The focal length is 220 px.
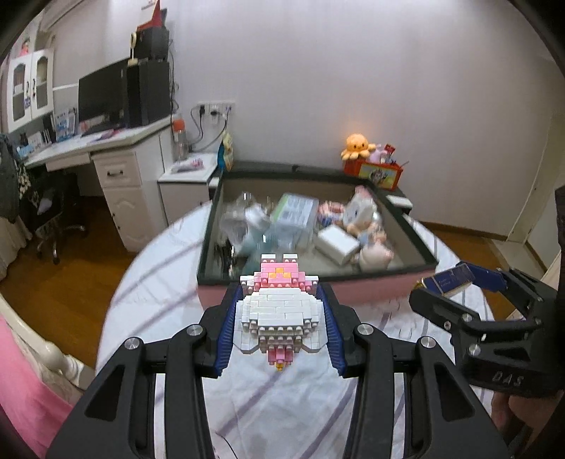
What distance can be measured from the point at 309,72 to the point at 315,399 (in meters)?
1.381

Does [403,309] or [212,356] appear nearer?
[212,356]

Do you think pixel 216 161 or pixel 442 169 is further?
pixel 442 169

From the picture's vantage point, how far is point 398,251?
30.3 cm

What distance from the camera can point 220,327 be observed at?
0.077 meters

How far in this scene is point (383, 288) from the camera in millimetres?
219

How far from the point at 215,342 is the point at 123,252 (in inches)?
57.86

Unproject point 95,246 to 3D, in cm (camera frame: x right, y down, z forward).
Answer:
(-129.6, 10.5, 114.5)

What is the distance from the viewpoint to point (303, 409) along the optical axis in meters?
0.140

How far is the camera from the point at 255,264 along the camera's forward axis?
0.218m

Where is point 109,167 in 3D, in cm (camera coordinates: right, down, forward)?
(-82.6, -31.9, 80.3)

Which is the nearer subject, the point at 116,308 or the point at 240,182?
the point at 116,308

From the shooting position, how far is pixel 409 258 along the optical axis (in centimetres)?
27.4

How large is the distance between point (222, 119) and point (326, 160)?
0.712 metres

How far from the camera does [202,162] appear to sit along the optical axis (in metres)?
1.125

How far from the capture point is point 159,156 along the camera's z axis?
3.336 feet

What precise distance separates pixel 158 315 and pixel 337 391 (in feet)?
0.641
